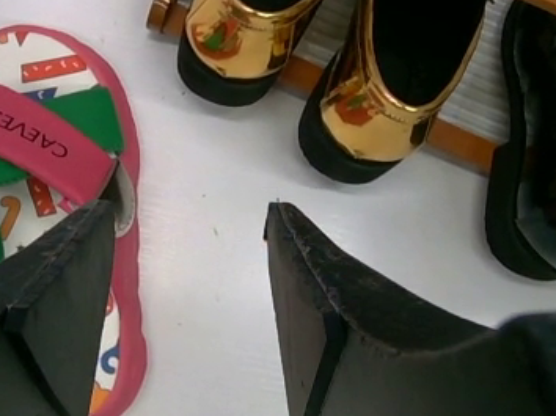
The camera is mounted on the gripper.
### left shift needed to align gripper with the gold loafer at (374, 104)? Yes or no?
no

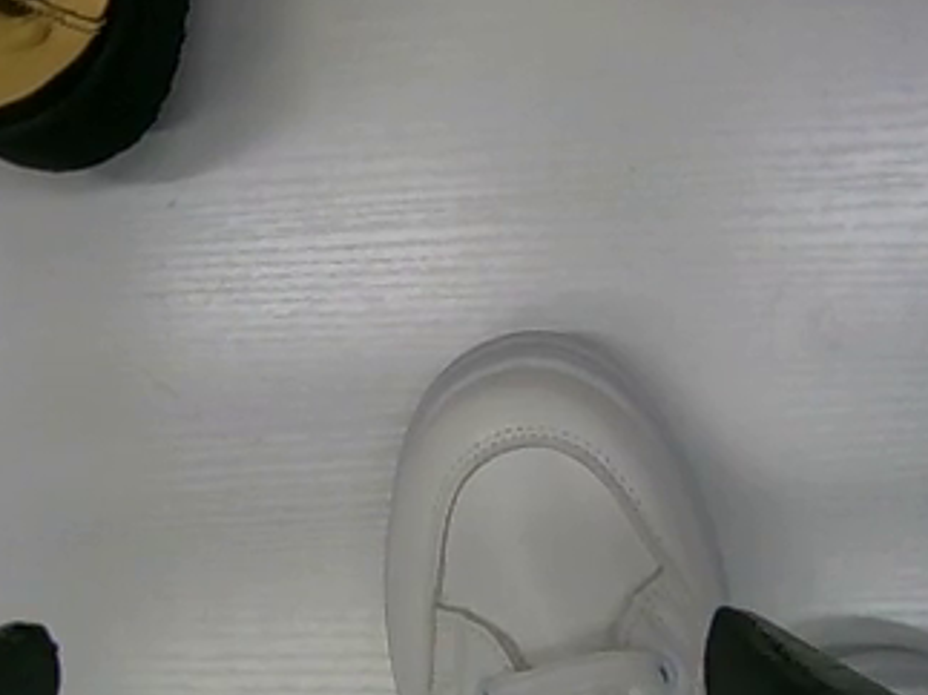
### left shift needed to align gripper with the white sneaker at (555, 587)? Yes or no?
no

